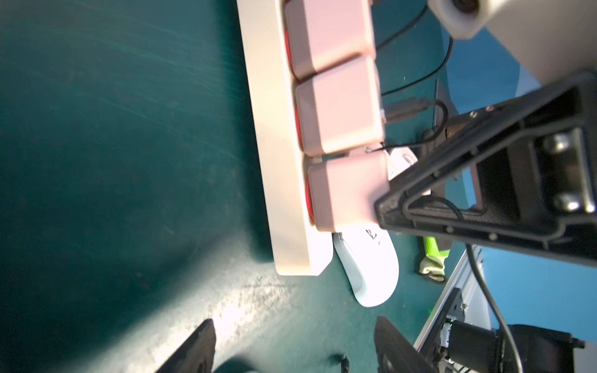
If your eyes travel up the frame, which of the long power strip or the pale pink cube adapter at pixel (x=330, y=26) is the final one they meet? the pale pink cube adapter
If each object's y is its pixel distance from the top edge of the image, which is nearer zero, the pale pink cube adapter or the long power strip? the pale pink cube adapter
